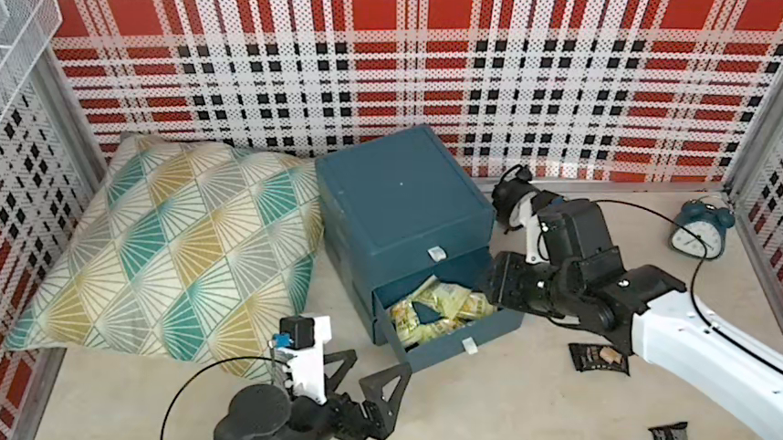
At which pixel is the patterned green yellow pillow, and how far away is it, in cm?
(205, 253), 94.6 cm
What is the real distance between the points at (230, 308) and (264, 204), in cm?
17.7
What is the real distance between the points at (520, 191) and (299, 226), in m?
0.376
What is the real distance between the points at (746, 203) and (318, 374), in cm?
96.2
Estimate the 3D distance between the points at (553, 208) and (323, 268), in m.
0.504
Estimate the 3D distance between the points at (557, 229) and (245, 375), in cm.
46.9
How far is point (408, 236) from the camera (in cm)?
87.8
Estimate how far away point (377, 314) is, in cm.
94.5
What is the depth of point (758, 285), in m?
1.104
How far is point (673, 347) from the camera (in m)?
0.577
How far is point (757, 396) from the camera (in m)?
0.506
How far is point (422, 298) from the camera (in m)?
0.964
